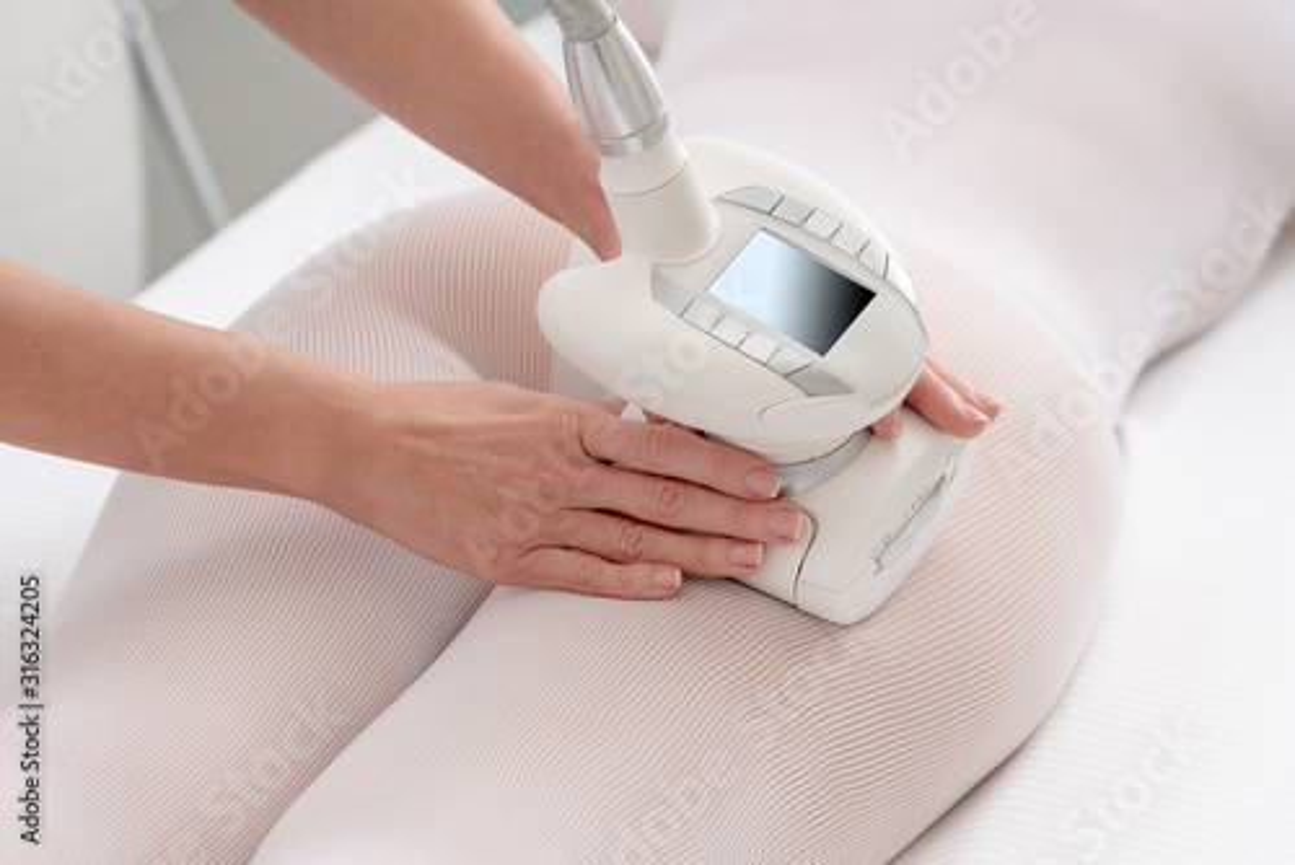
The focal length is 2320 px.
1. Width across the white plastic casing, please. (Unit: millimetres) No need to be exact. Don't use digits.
One hundred three millimetres.
